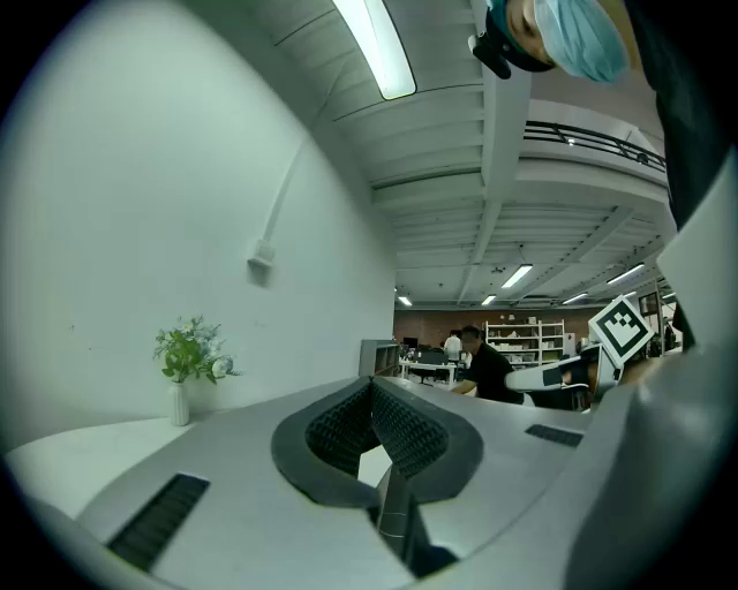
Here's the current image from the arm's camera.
Q: Point [409, 246] is how far from the camera?
A: 10.0 ft
Q: When you look at this picture and think about how far things are from the camera, which would you say is nearer, point [218, 296] or point [385, 295]?
A: point [218, 296]
Q: How much distance separates the camera from point [220, 294]?
A: 1.6 ft
